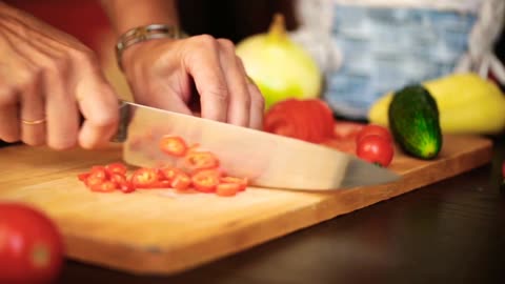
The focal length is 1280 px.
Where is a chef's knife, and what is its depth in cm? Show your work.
Location: (244, 151)
Endpoints: (120, 126), (396, 179)
Span in the image = √((396 - 120)² + (179 - 126)²) = 281 px
Real span ≈ 20.6 cm
Depth = focal length · real span / span in the image = 1280 · 20.6 / 281 = 93.8 cm
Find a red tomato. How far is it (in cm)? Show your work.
Location: (301, 120)
Endpoints: (264, 117), (334, 122)
Span in the image = √((334 - 264)² + (122 - 117)²) = 70 px
Real span ≈ 6.1 cm
Depth = focal length · real span / span in the image = 1280 · 6.1 / 70 = 111.5 cm
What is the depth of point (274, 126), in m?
1.12
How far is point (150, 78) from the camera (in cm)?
103.0
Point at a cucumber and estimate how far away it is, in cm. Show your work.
Location: (416, 122)
Endpoints: (406, 86), (426, 159)
Span in the image = √((426 - 406)² + (159 - 86)²) = 76 px
Real span ≈ 6.4 cm
Depth = focal length · real span / span in the image = 1280 · 6.4 / 76 = 107.8 cm
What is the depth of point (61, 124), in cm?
90.5
